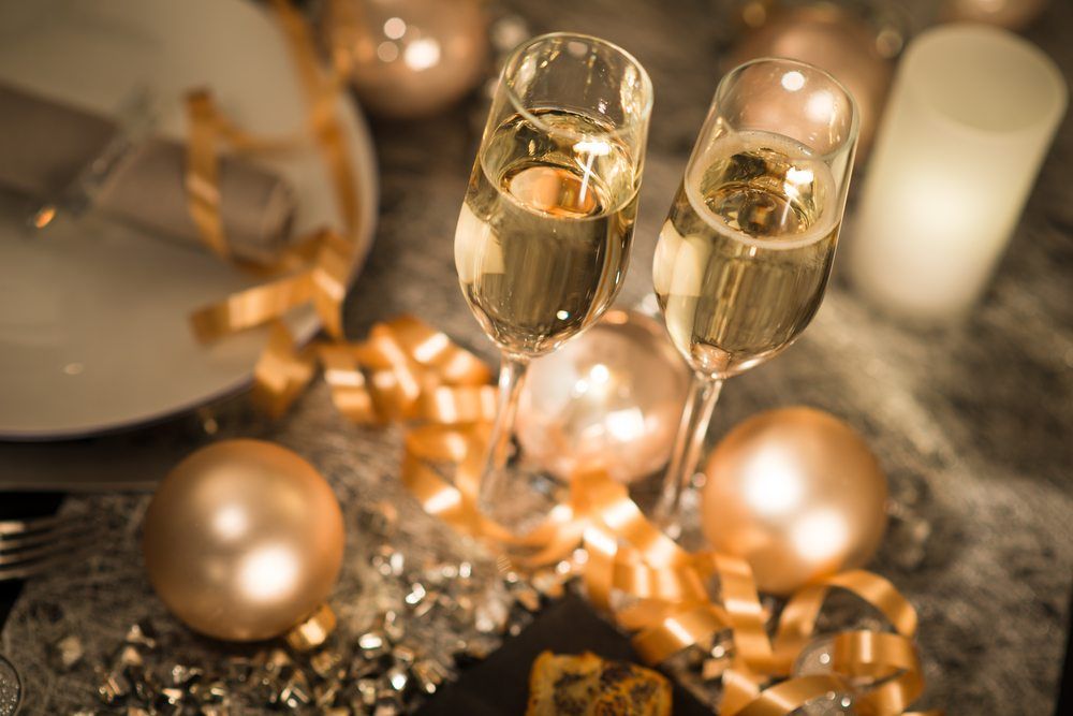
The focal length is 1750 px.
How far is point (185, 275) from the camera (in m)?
0.730
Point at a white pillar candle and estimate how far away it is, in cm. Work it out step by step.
Location: (953, 169)
Edges: (897, 312), (1004, 31)
Span in the image = √((1004 - 897)² + (312 - 31)²) = 301 px
Actual span ≈ 12.9 cm
Depth = focal length · actual span / span in the image = 1750 · 12.9 / 301 = 75.0 cm
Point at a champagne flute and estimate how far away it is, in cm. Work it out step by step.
Location: (549, 214)
Edges: (489, 510), (584, 38)
Span in the image = √((584 - 489)² + (510 - 38)²) = 481 px
Actual span ≈ 15.6 cm
Depth = focal length · actual span / span in the image = 1750 · 15.6 / 481 = 56.8 cm
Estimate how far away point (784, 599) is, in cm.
68.2
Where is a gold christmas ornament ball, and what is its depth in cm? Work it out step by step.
Location: (243, 539)
Edges: (180, 618), (305, 462)
Span in the image = √((305 - 180)² + (618 - 462)²) = 200 px
Actual span ≈ 7.1 cm
Depth = focal length · actual span / span in the image = 1750 · 7.1 / 200 = 62.1 cm
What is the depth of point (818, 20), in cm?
82.5
